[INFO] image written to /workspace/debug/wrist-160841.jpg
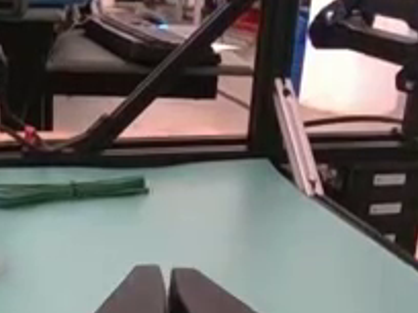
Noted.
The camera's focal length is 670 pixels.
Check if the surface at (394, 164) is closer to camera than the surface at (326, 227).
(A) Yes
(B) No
(B)
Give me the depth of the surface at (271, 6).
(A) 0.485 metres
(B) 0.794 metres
(B)
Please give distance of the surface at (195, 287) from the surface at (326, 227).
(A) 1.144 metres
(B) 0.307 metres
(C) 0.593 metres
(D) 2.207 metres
(C)
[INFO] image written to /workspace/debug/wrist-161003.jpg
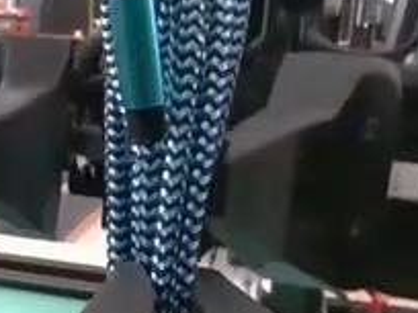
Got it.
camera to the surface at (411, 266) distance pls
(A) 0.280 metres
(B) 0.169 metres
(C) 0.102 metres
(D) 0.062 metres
(B)
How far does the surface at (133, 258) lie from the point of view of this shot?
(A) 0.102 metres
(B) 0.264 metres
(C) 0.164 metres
(A)
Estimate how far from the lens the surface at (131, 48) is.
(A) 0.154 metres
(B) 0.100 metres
(B)
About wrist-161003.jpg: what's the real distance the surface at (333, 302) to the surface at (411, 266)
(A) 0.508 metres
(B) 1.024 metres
(A)
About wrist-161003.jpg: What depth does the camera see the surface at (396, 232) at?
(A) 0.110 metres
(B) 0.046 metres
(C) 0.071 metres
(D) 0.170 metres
(D)
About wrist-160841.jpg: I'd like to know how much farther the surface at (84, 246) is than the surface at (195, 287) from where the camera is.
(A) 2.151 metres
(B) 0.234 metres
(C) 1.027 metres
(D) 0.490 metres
(D)
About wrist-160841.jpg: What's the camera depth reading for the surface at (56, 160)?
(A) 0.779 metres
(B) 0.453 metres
(A)
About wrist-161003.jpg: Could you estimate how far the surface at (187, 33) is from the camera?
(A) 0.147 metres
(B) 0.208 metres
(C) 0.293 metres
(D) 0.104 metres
(D)
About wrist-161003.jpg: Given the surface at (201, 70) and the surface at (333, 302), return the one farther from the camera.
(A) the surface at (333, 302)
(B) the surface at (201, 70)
(A)
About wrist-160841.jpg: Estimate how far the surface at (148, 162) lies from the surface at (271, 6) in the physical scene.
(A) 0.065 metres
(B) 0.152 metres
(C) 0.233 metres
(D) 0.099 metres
(C)
